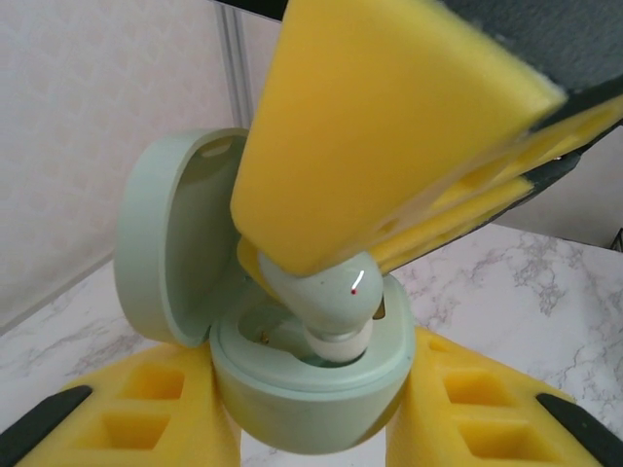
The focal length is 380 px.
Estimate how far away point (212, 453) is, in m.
0.060
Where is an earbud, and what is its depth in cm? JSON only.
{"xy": [336, 301], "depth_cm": 5.4}
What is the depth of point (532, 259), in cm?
55.5
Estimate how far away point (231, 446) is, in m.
0.075
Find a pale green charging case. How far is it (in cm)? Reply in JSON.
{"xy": [185, 289], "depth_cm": 7.6}
